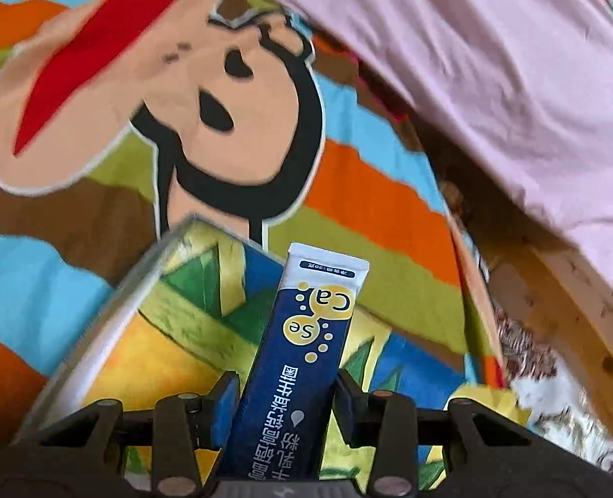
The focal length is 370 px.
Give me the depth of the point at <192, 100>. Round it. 11 inches
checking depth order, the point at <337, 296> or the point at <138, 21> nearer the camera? the point at <337, 296>
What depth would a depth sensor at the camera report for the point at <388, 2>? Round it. 17 inches
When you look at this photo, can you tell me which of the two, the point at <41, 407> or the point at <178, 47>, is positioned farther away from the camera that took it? the point at <178, 47>
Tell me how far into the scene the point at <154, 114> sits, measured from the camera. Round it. 10 inches
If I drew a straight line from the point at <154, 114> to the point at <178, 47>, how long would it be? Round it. 3 inches
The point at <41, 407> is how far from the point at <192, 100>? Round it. 10 inches
